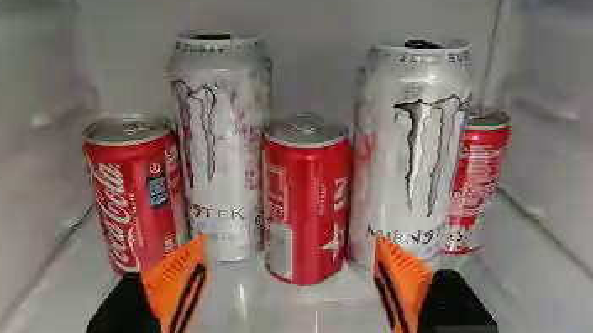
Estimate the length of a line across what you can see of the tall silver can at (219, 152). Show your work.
Real size ~ 15.5 cm
Opposite edges: (219, 34), (219, 259)
Size in pixels = 259 - 34 = 225 px
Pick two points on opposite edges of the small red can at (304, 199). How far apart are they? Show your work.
Real size ~ 5.2 cm
Opposite edges: (264, 199), (346, 199)
Size in pixels = 346 - 264 = 82 px
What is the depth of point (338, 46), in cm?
35.3
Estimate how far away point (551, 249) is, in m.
0.313
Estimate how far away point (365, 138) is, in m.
0.236
